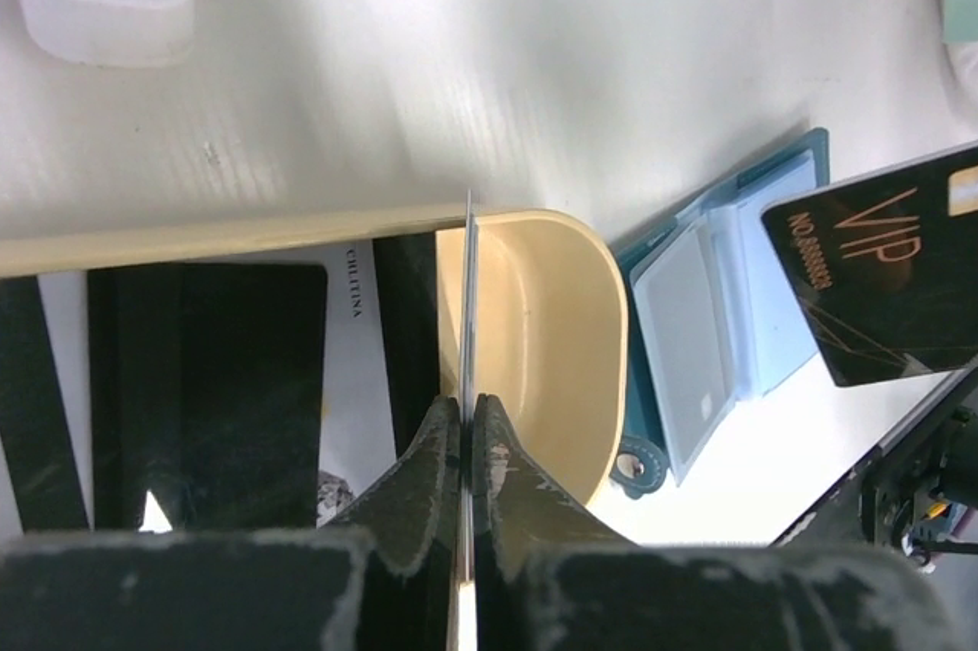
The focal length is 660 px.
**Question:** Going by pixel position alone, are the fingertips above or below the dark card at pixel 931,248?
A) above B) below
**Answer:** B

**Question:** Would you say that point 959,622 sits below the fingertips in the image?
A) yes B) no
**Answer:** A

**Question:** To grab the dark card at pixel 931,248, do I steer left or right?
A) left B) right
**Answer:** B

